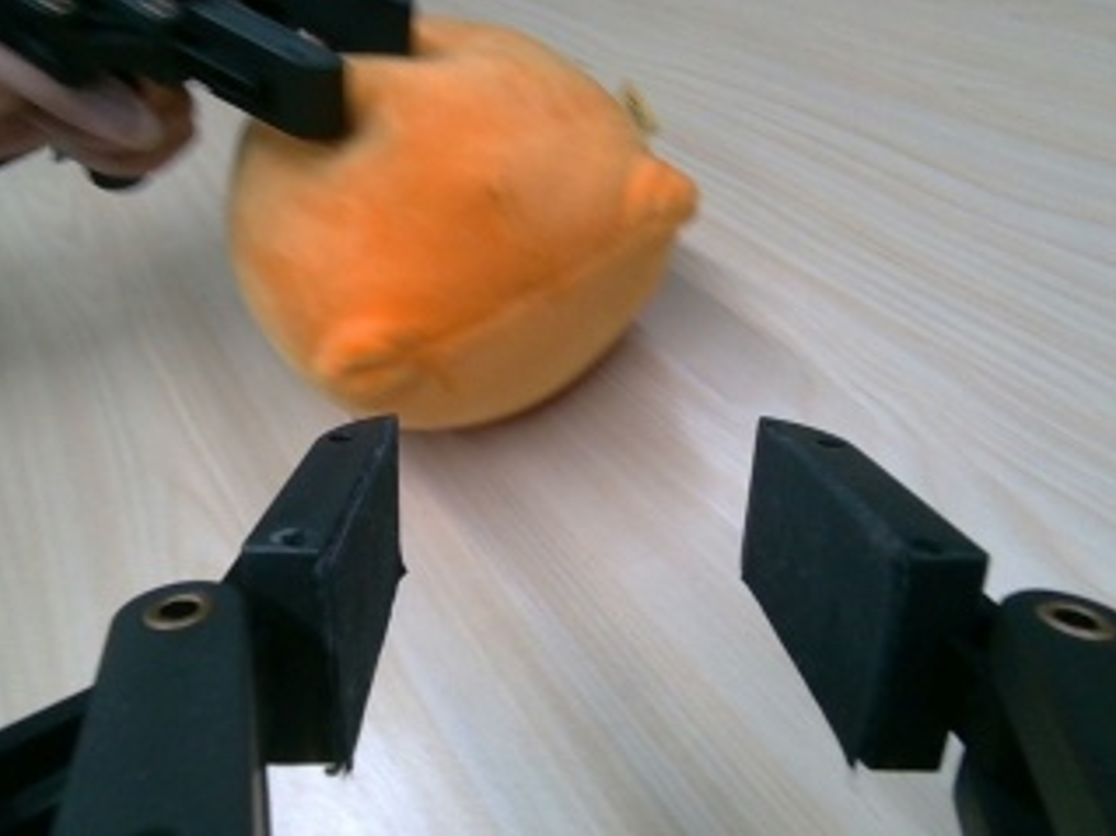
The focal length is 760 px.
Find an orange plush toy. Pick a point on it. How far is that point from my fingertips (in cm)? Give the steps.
Where the fingertips would meet: pixel (560, 474), depth: about 11.2 cm
Orange plush toy: pixel (460, 225), depth: about 18.1 cm
Ahead = object depth - fingertip depth = 18.1 - 11.2 = 6.9 cm
Right of the fingertips: about -1.8 cm
Down from the fingertips: about -5.4 cm
Distance = sqrt(ahead^2 + right^2 + down^2) = sqrt(6.9^2 + (-1.8)^2 + (-5.4)^2) = 8.9 cm
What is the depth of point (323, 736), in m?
0.072
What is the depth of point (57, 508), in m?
0.263
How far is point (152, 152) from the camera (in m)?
0.224
